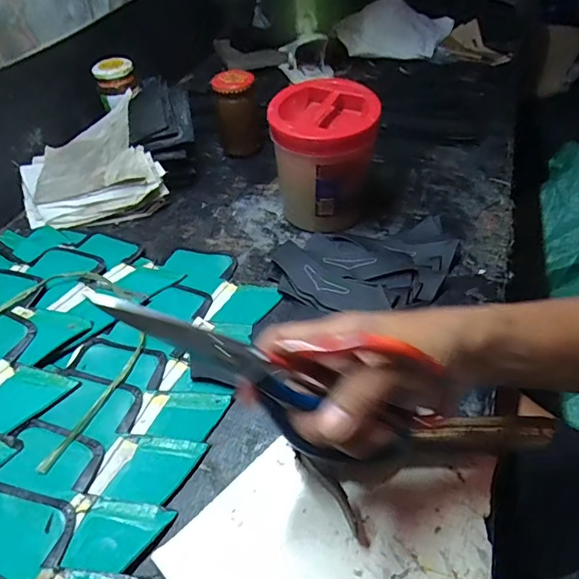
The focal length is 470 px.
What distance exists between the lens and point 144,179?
59.4cm

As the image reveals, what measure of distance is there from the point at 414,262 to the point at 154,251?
0.306 meters

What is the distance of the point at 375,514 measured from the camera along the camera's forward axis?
32.9cm

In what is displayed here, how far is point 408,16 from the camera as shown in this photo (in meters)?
0.879

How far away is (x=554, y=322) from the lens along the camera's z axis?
0.962ft

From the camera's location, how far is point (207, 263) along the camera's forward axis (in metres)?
0.544

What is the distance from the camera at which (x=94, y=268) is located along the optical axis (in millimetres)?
519

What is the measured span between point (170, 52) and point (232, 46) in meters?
0.195

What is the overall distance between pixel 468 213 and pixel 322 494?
39.7 cm

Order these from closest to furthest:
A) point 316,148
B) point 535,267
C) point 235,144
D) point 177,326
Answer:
1. point 177,326
2. point 316,148
3. point 235,144
4. point 535,267

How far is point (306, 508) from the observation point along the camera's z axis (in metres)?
0.334

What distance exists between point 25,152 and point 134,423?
477mm

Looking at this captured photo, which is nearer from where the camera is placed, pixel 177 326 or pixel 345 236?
pixel 177 326

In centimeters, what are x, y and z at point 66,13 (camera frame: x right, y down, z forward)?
(-32.5, -40.2, 69.1)

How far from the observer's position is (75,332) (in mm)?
455

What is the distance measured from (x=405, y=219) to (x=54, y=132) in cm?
52.4

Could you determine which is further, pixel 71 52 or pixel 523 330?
pixel 71 52

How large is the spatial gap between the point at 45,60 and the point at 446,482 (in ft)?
2.408

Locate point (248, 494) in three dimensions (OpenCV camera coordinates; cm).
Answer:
(-3.0, 14.9, 34.5)

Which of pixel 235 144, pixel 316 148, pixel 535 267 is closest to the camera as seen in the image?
pixel 316 148

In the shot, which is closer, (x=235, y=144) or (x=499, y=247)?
(x=499, y=247)

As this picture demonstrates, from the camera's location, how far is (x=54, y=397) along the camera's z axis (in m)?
0.408

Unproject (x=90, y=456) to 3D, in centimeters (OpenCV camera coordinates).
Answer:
(-15.8, 13.2, 37.5)
